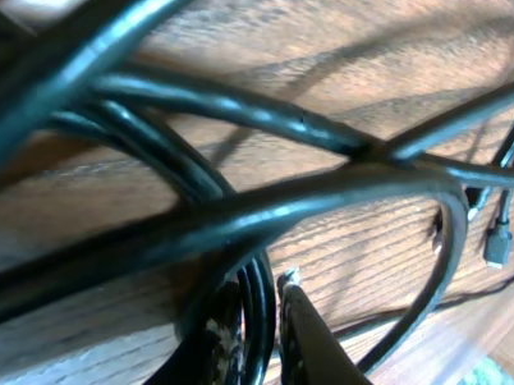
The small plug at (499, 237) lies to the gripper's right.
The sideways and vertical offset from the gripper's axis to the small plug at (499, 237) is 13.6 cm right and 7.4 cm down.
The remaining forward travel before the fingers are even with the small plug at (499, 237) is 12.2 cm.
